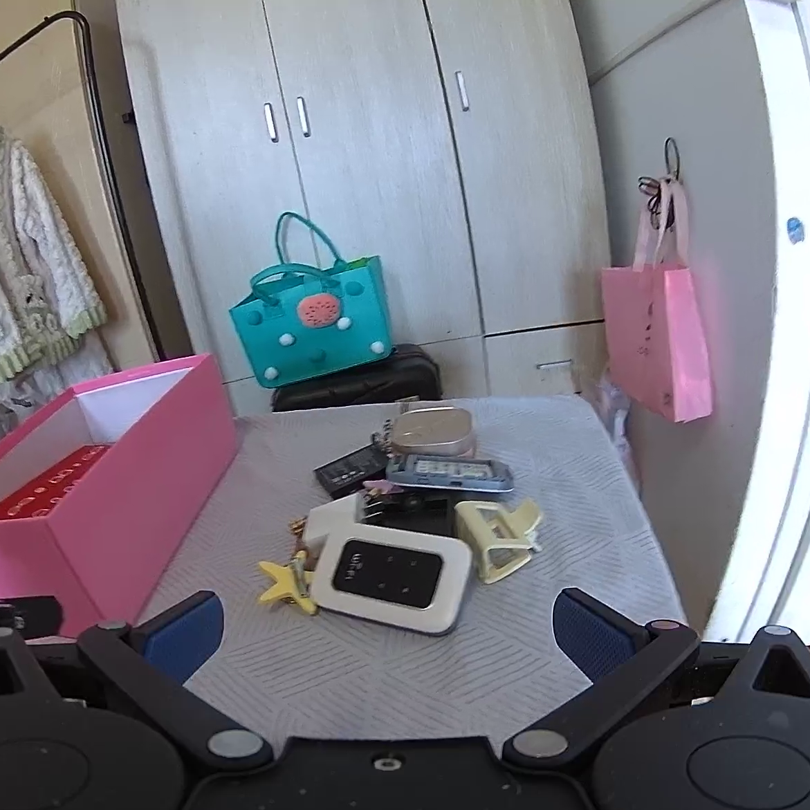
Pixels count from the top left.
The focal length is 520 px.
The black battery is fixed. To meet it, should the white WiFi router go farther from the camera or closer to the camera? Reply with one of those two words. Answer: Farther.
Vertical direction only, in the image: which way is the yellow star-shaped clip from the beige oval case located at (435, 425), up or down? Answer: Down.
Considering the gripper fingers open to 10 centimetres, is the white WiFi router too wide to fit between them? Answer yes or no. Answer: No.
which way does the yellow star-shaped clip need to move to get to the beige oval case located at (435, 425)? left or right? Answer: Right.
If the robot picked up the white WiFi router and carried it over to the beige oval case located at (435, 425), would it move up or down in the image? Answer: Up.
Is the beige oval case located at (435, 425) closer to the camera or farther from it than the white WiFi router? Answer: Farther.
